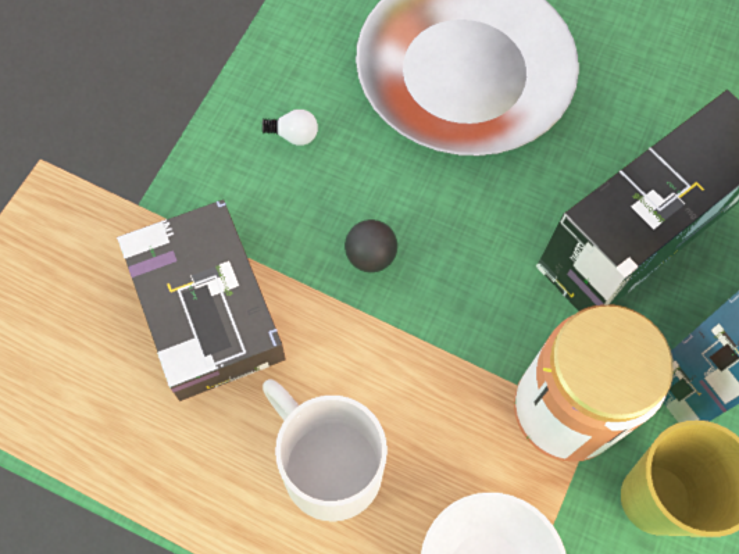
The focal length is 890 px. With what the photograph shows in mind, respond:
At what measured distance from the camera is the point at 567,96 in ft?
2.524

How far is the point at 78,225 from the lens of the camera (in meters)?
0.732

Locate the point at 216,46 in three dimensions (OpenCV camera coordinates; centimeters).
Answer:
(-29.5, -44.3, 170.0)

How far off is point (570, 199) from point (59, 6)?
52.32 inches

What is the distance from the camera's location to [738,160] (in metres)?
0.659

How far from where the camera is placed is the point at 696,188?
64.9 cm

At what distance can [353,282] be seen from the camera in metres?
0.721

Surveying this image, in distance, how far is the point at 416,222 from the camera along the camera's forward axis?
0.743 meters

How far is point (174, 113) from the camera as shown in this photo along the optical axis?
5.384ft

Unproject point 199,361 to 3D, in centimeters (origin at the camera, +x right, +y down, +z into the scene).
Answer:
(-12.5, 6.2, 64.7)

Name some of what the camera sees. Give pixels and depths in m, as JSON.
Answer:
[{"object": "bulb", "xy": [293, 127], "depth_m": 0.743}, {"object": "plate", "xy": [467, 63], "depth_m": 0.800}, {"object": "box", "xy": [200, 300], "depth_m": 0.666}]

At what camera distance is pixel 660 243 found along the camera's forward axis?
2.072ft
